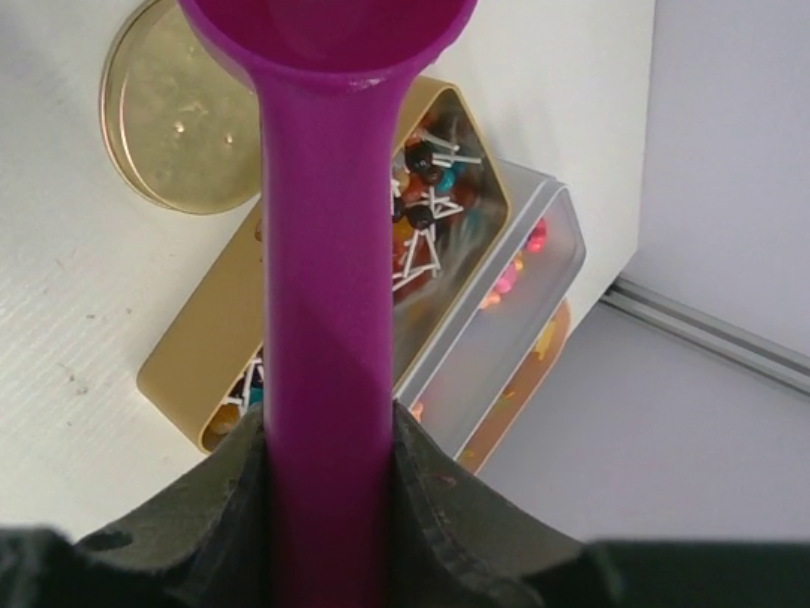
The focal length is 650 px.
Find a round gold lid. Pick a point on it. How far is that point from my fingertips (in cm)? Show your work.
Where the fingertips would meet: pixel (329, 411), depth ≈ 14.9 cm
Round gold lid: pixel (177, 107), depth ≈ 23.4 cm
Ahead = object depth - fingertip depth = 23.4 - 14.9 = 8.5 cm
Right of the fingertips ≈ -5.6 cm
Down from the fingertips ≈ -10.0 cm
Distance = √(ahead² + right² + down²) = √(8.5² + (-5.6)² + (-10.0)²) = 14.3 cm
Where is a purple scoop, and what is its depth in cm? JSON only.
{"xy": [327, 35], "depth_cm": 11.0}
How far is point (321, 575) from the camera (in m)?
0.110
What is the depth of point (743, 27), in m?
0.443
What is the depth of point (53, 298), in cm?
24.5
